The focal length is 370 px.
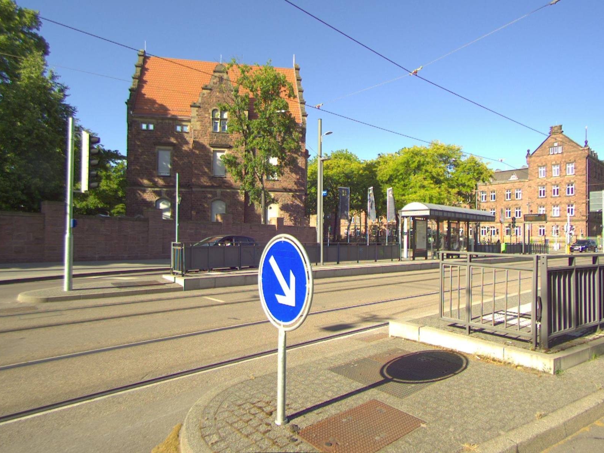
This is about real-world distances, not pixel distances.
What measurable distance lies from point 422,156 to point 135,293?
136ft

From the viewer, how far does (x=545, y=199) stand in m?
75.8

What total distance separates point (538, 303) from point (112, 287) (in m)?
8.77

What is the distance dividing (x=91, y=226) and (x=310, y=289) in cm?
1299

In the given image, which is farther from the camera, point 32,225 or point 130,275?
point 32,225

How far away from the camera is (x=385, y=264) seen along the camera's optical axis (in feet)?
53.7

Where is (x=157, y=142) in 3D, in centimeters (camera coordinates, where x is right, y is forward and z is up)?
(-1407, 3573, 786)

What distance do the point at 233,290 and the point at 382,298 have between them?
3.86m

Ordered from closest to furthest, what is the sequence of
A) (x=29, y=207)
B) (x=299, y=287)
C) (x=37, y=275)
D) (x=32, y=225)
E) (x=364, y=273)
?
(x=299, y=287) < (x=37, y=275) < (x=364, y=273) < (x=32, y=225) < (x=29, y=207)

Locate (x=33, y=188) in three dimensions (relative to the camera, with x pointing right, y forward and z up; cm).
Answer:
(-1302, 1753, 176)

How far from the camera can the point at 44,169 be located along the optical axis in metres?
18.0

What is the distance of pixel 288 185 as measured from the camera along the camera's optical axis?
38.3 metres

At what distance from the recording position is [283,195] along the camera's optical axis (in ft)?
125

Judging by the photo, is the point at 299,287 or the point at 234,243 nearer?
the point at 299,287

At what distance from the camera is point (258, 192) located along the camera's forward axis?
113 feet

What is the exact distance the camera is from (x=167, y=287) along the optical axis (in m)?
9.65

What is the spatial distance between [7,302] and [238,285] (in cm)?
534

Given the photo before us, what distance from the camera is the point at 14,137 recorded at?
17.5 metres

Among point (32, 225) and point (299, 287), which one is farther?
point (32, 225)

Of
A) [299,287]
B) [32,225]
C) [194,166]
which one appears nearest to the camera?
[299,287]

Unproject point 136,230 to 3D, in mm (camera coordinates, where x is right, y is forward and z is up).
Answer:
(-8807, 19465, -192)

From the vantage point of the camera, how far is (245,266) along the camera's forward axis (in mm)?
14325

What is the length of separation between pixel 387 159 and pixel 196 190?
27.1m
